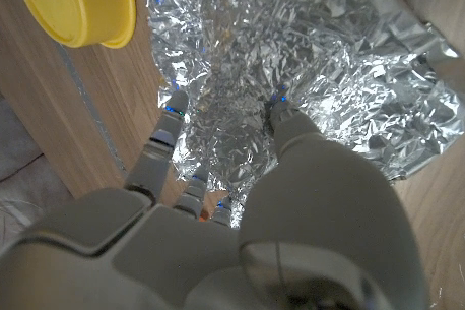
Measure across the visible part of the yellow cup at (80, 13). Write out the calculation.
Actual size ≈ 8.3 cm
Opposite edges: (30, 13), (135, 13)
Size in pixels = 135 − 30 = 105 px
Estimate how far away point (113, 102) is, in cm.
27.6
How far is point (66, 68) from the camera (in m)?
0.28
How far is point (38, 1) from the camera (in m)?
0.18
